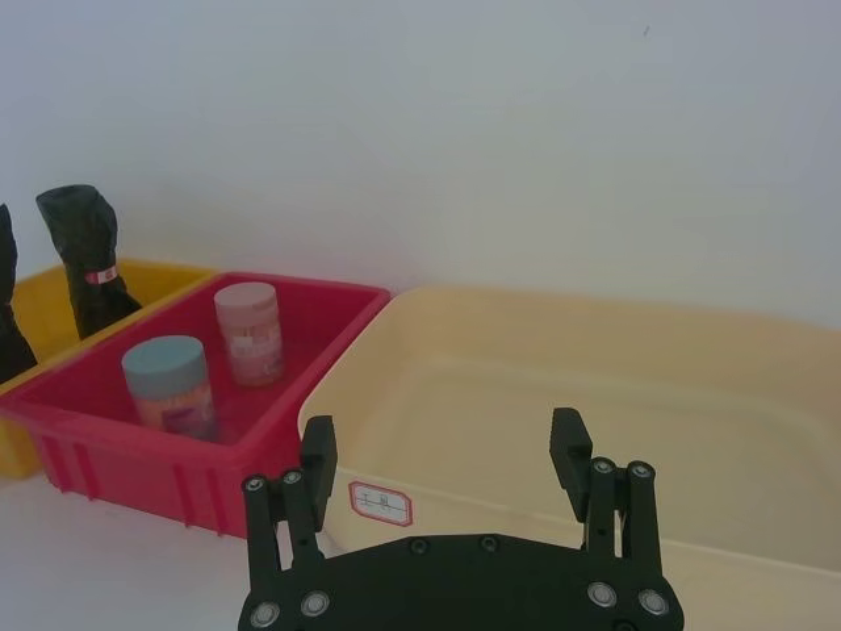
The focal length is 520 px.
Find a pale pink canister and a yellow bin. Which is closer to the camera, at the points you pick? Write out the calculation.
Pale pink canister: pixel (246, 305), depth ≈ 40.7 cm
Yellow bin: pixel (42, 299), depth ≈ 49.7 cm
Comparison: 40.7 < 49.7
Answer: pale pink canister
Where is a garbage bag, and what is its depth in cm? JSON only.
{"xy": [76, 213], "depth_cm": 41.0}
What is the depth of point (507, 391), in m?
0.438
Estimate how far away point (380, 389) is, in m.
0.405
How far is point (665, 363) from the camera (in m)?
0.417
